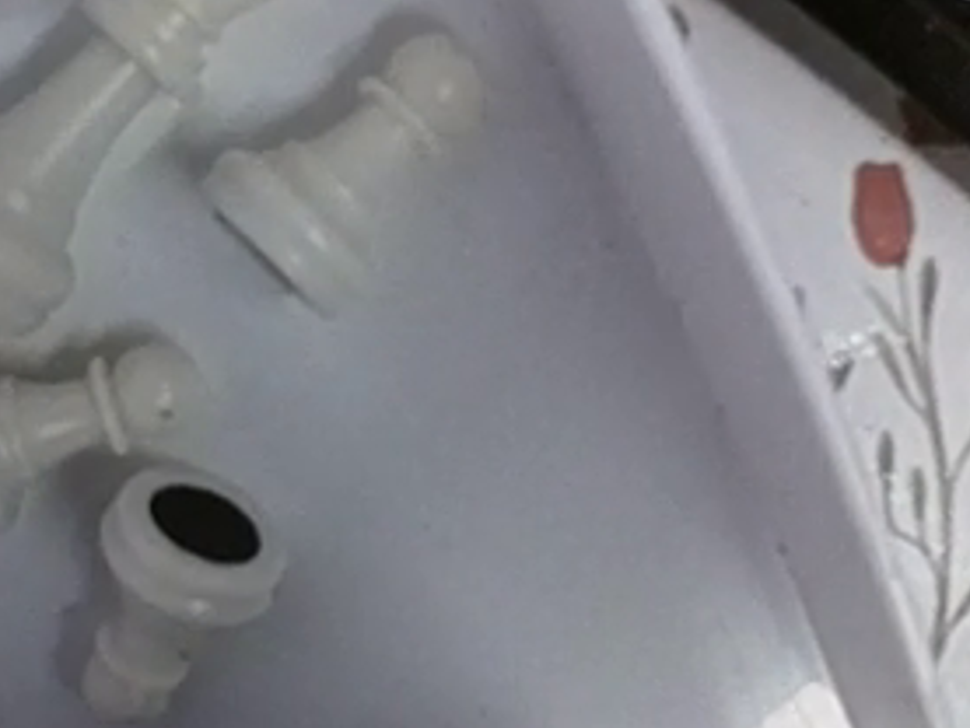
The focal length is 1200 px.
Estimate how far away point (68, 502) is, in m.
0.109
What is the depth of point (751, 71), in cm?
10.0
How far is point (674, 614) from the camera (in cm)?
10.6
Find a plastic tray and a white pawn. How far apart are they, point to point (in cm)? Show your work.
Plastic tray: at (579, 642), depth: about 10.7 cm
White pawn: at (309, 204), depth: about 9.5 cm
Difference in the image plane: about 4.6 cm
Depth difference = 10.7 - 9.5 = 1.2 cm
Total distance = sqrt(difference in the image plane^2 + depth difference^2) = sqrt(4.6^2 + 1.2^2) = 4.8 cm
